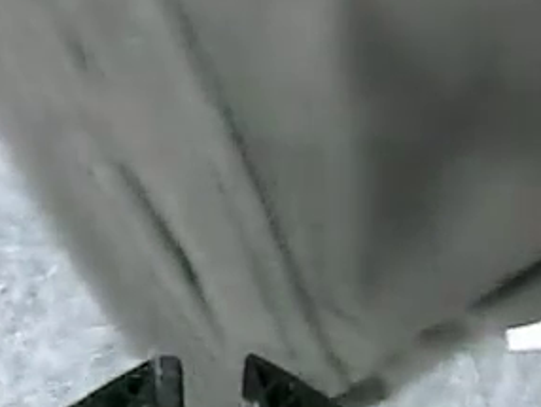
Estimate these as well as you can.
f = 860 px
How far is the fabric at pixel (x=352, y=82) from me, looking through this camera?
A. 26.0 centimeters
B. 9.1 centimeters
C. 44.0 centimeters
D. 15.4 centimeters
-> D.
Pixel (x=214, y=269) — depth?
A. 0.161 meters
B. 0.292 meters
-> A.
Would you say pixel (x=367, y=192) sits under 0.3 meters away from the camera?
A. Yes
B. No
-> A.
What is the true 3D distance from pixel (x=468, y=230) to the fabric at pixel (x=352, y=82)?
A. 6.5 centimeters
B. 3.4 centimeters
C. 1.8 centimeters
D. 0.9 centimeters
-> B.
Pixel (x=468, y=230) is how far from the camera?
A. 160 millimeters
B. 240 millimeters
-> A.
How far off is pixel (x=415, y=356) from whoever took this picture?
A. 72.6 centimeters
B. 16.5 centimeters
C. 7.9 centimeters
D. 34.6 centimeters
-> B.
